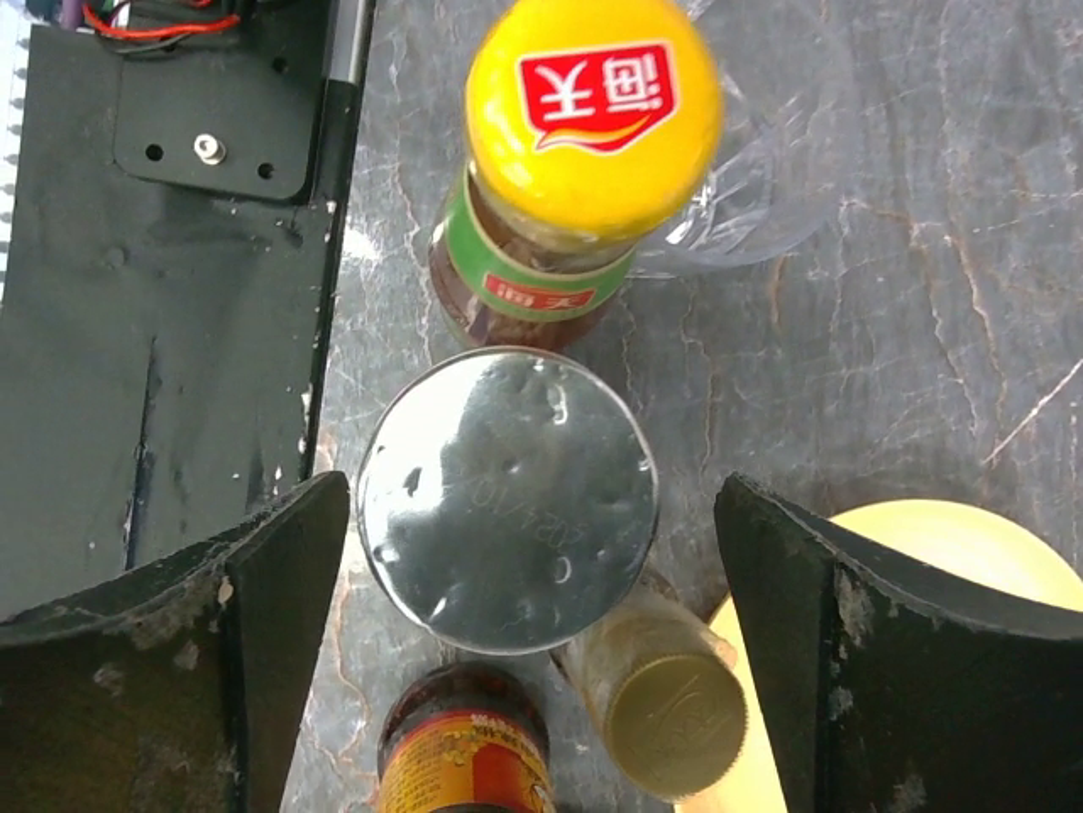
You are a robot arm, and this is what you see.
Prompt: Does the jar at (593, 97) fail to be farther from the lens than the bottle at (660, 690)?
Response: yes

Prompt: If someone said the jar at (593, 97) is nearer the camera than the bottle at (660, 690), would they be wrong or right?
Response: right

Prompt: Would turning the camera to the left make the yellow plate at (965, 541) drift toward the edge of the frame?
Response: yes

